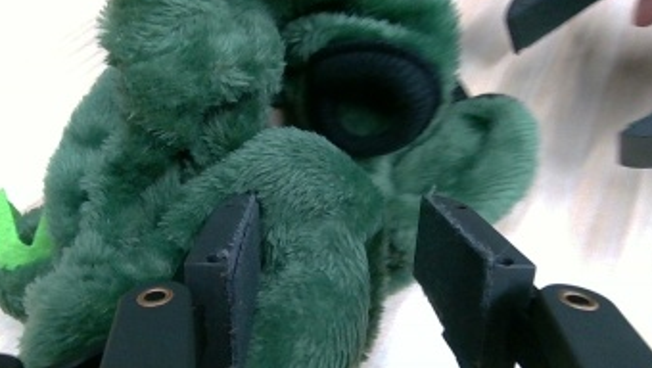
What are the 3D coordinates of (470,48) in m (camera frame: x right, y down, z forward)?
(0.070, -0.066, 0.210)

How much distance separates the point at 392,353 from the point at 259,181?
0.235ft

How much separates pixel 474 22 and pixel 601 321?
0.193 meters

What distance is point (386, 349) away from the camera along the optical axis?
12.7 cm

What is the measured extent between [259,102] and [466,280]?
0.195ft

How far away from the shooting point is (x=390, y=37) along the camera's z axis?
125mm

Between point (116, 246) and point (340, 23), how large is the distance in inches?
3.43

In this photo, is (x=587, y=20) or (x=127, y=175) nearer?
(x=127, y=175)

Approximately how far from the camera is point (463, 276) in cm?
7.9

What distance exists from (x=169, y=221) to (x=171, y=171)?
0.012m

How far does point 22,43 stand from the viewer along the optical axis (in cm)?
16.6

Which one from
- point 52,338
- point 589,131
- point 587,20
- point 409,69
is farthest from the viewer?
point 587,20

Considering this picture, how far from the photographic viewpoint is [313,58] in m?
0.128

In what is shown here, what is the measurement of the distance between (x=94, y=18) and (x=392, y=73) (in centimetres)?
14.1

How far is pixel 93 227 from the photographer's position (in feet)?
0.270

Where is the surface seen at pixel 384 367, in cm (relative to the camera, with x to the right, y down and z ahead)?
(1.8, 5.5, 12.4)

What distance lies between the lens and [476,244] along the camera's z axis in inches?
2.99

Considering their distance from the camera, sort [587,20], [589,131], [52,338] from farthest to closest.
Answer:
[587,20] → [589,131] → [52,338]

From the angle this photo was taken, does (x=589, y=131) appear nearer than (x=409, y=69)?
No

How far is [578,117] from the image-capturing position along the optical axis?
19.6 cm

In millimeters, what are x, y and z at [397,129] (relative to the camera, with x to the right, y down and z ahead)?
(21, -16, 127)

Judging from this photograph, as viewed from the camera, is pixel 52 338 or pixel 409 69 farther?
pixel 409 69

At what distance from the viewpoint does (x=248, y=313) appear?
78 millimetres
